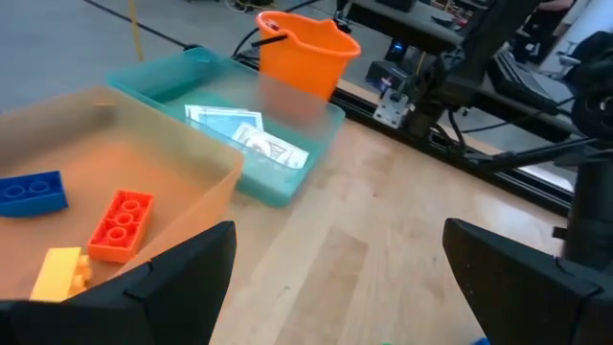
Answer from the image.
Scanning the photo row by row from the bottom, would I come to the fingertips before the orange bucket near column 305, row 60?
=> Yes.
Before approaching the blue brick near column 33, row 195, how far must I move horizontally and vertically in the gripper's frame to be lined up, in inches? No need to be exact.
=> 10 inches left / 2 inches down.
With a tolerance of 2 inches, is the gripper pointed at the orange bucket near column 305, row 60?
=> No.
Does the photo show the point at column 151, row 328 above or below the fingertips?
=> Below.
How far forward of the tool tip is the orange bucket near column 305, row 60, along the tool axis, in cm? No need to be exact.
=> 37 centimetres.
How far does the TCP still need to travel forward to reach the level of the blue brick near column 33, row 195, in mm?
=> 139 millimetres.
